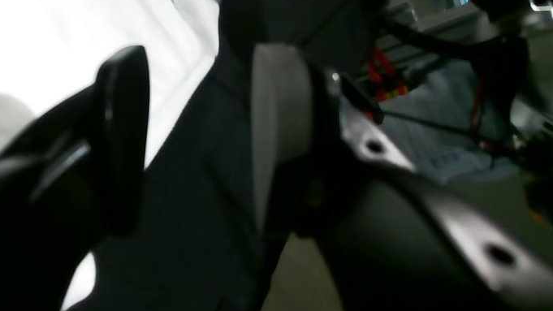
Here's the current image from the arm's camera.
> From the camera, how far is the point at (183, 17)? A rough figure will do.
28 centimeters
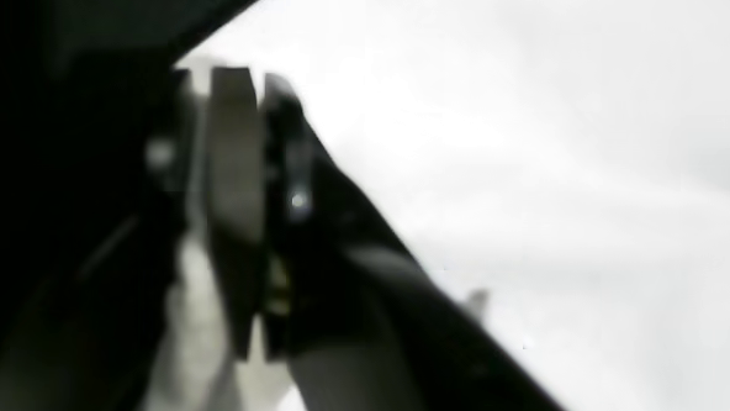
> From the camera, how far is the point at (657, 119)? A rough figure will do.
15 centimeters
